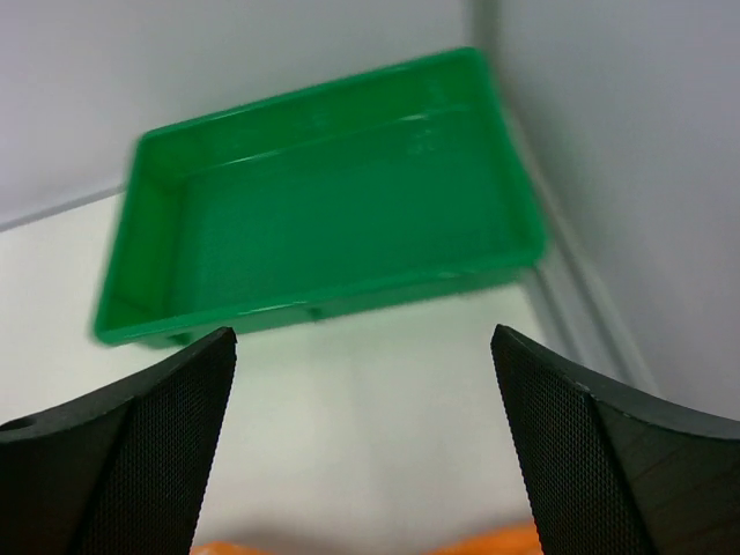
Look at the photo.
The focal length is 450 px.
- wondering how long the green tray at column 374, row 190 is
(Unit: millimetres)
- Looks like 372 millimetres.
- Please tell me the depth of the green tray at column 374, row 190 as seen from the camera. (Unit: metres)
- It's about 0.450 metres away.
